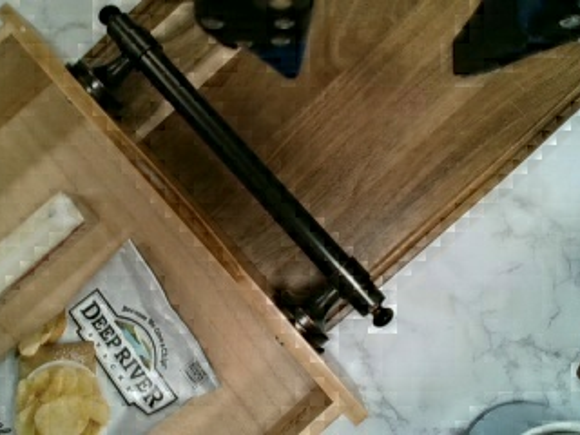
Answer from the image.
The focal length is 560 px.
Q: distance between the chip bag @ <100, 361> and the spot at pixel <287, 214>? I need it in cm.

17.3 cm

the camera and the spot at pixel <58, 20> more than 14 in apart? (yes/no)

yes

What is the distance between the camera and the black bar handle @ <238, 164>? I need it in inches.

15.3 in

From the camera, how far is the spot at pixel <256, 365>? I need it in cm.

43.4 cm

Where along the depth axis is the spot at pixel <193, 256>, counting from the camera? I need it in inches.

17.3 in

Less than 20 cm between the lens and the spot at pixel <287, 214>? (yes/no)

no

